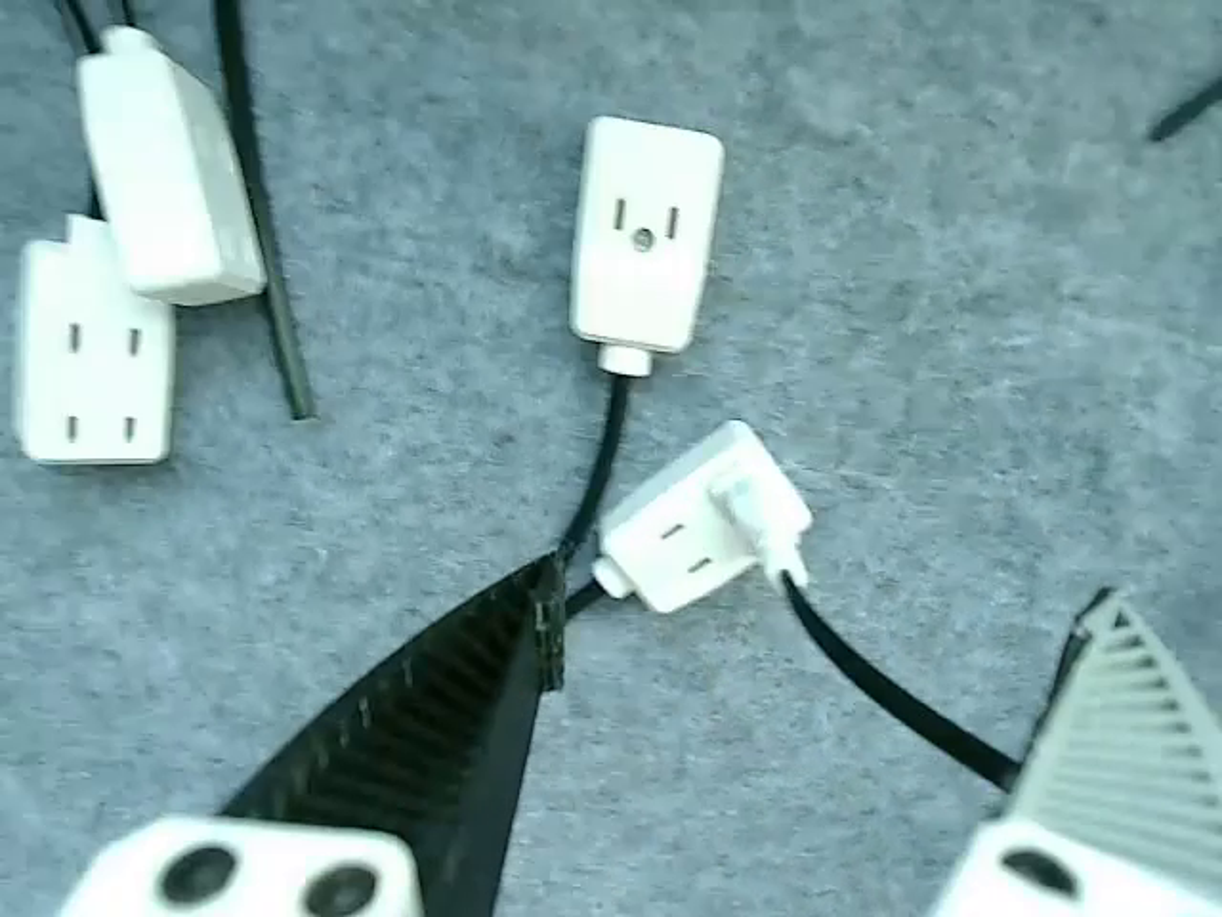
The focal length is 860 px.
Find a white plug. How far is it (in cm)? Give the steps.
Pixel: (758, 512)
Opposite edges: (638, 596), (791, 484)
Size in the image = √((791 − 638)² + (596 − 484)²) = 190 px
Physical size ≈ 4.9 cm
Depth = focal length × physical size / size in the image = 860 × 4.9 / 190 = 22.2 cm
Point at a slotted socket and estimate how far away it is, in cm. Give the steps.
Pixel: (83, 373)
Opposite edges: (95, 220), (95, 463)
Size in the image = 463 − 220 = 243 px
Physical size ≈ 5.4 cm
Depth = focal length × physical size / size in the image = 860 × 5.4 / 243 = 19.1 cm
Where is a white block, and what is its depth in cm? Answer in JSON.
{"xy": [161, 172], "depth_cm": 17.4}
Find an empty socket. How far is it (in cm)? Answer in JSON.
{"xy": [646, 232], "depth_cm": 19.1}
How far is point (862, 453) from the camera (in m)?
0.23
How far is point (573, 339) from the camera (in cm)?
21.8
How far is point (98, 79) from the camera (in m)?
0.17
